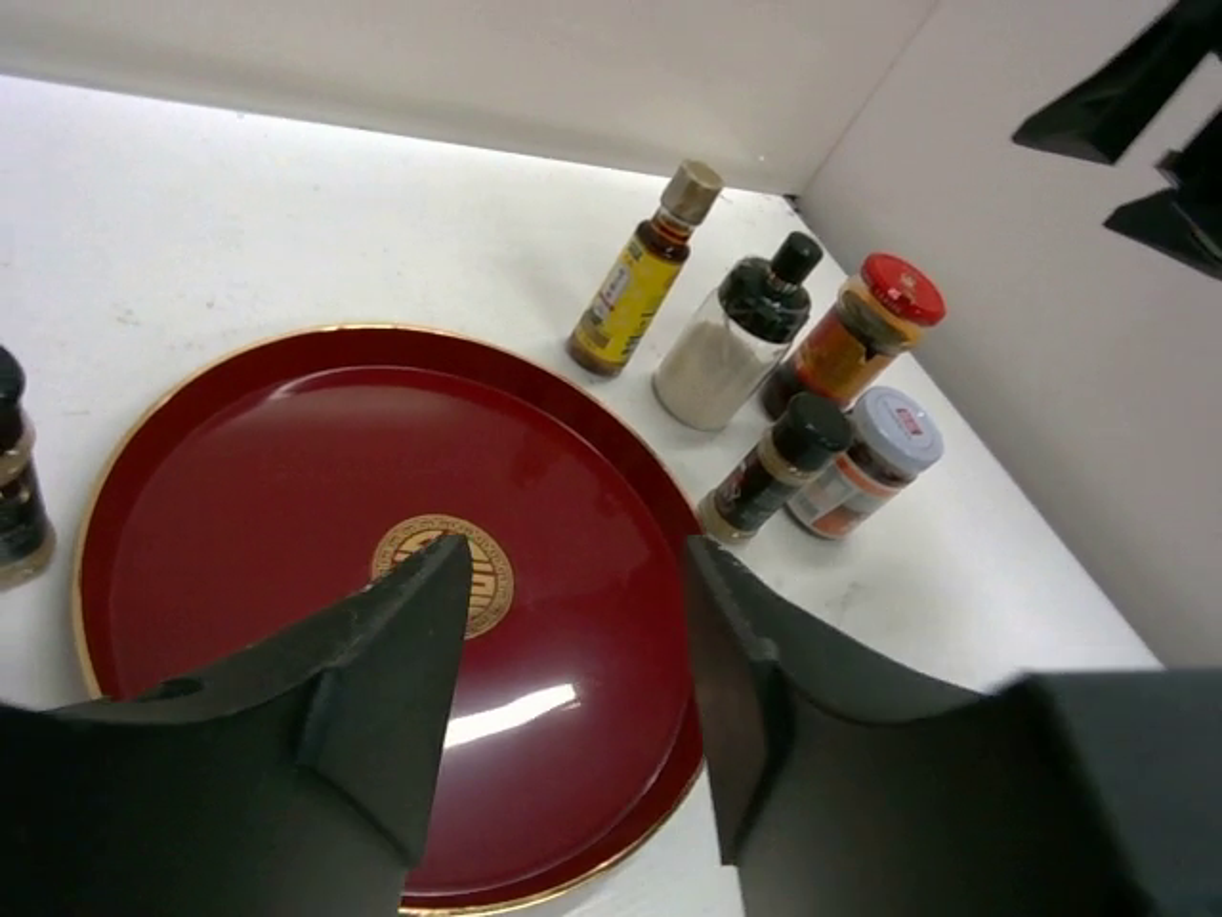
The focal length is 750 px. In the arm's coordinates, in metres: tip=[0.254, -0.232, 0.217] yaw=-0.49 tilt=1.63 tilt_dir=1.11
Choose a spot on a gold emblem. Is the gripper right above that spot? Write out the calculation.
Gold emblem: pixel (489, 564)
Spot straight below the gripper: (360, 840)
Offset right in the image ≈ 0.036 m
Offset up in the image ≈ 0.137 m
Image right, in the arm's axes = (cos(yaw), sin(yaw)) = (cos(-0.49), sin(-0.49)) = (0.882, -0.471)
Image up, in the arm's axes = (-sin(yaw), cos(yaw)) = (0.471, 0.882)
Move = offset right * image right + offset up * image up = 0.036 * (0.882, -0.471) + 0.137 * (0.471, 0.882) = (0.096, 0.104) m
New position = tip + move = (0.254, -0.232) + (0.096, 0.104) = (0.350, -0.128) m
Length of the move = sqrt(0.096^2 + 0.104^2) = 0.142 m
Lined up (within 0.02 m)? 0.142 >= 0.02, so no
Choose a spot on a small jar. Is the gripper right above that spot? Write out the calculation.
Small jar: pixel (898, 440)
Spot straight below the gripper: (360, 840)
Offset right in the image ≈ 0.256 m
Offset up in the image ≈ 0.233 m
Image right, in the arm's axes = (cos(yaw), sin(yaw)) = (cos(-0.49), sin(-0.49)) = (0.882, -0.471)
Image up, in the arm's axes = (-sin(yaw), cos(yaw)) = (0.471, 0.882)
Move = offset right * image right + offset up * image up = 0.256 * (0.882, -0.471) + 0.233 * (0.471, 0.882) = (0.336, 0.085) m
New position = tip + move = (0.254, -0.232) + (0.336, 0.085) = (0.590, -0.147) m
Length of the move = sqrt(0.336^2 + 0.085^2) = 0.347 m
Lined up (within 0.02 m)? 0.347 >= 0.02, so no
